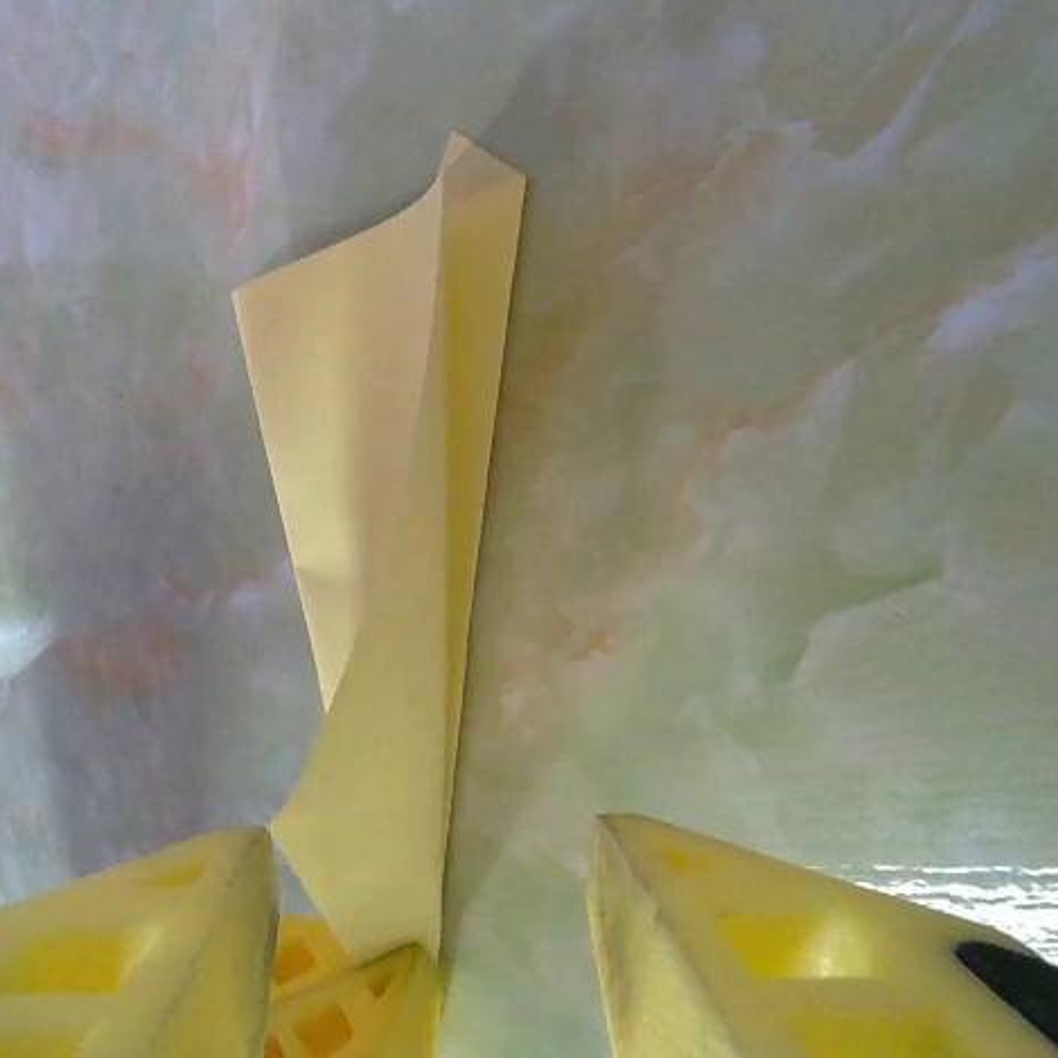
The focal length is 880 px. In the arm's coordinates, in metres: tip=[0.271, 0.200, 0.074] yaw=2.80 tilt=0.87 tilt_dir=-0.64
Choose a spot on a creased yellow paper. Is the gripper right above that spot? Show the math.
Creased yellow paper: pixel (371, 337)
Going straight down, the gripper lands at: (732, 697)
Error right in the picture ≈ -0.079 m
Error up in the picture ≈ 0.054 m
Picture right, in the arm's axes = (cos(yaw), sin(yaw)) = (cos(2.80), sin(2.80)) = (-0.942, 0.335)
Picture up, in the arm's axes = (-sin(yaw), cos(yaw)) = (-0.335, -0.942)
Move = error right × picture right + error up × picture up = -0.079 × (-0.942, 0.335) + 0.054 × (-0.335, -0.942) = (0.056, -0.077) m
Goal = tip + move = (0.271, 0.200) + (0.056, -0.077) = (0.327, 0.123) m
Distance to move = √(0.056² + (-0.077)²) = 0.095 m
Lined up (within 0.02 m)? 0.095 ≥ 0.02, so no
